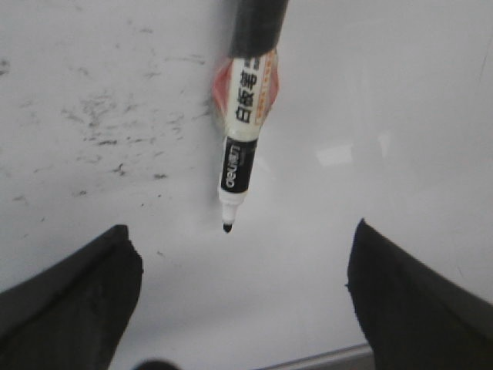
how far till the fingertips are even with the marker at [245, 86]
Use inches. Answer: 2.1in
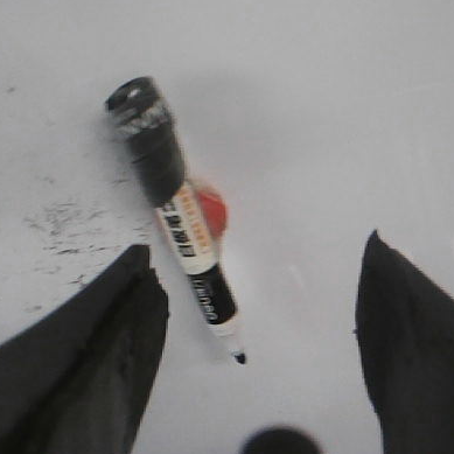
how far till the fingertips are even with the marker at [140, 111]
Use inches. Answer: 3.8in
